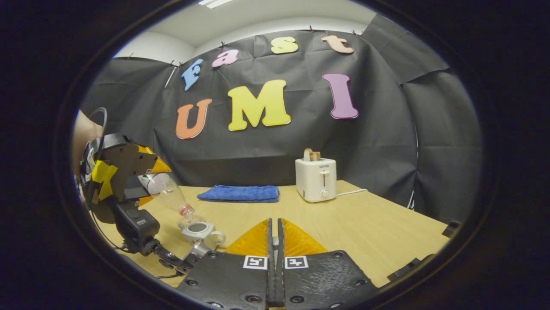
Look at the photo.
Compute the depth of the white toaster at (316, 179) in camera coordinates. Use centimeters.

44.7 cm

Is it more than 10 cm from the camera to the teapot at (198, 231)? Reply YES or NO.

YES

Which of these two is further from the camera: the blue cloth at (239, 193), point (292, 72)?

point (292, 72)

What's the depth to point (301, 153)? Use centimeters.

68.4 cm

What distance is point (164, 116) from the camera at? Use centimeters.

83.2 cm

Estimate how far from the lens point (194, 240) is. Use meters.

0.172 m

